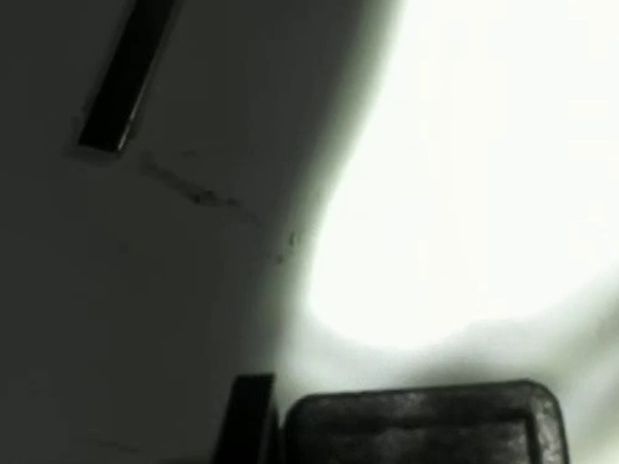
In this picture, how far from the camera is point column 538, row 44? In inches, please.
8.9
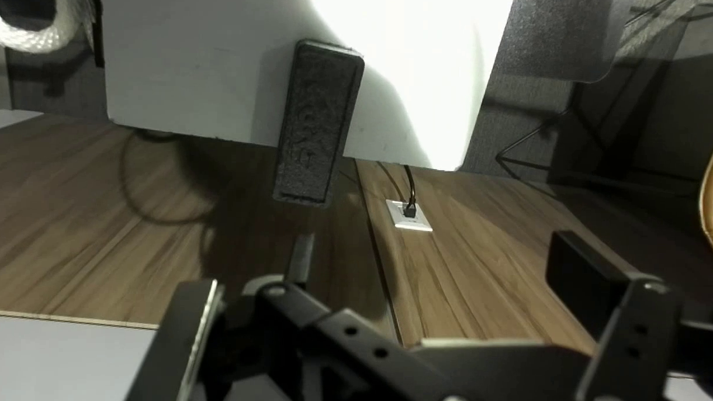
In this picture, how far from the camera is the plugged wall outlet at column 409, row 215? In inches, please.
40.4
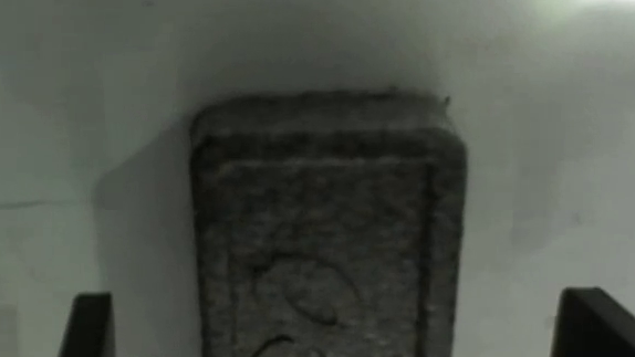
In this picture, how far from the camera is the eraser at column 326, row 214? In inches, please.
6.3
